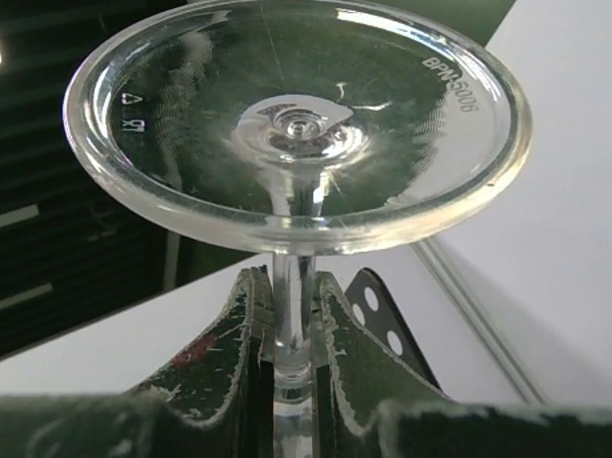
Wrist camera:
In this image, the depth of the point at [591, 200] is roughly 76 centimeters.
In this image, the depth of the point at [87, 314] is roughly 334 centimeters.
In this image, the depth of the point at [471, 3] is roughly 99 centimeters.
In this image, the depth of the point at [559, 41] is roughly 71 centimeters.
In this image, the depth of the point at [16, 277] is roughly 269 centimeters.
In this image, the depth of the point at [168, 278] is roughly 335 centimeters.
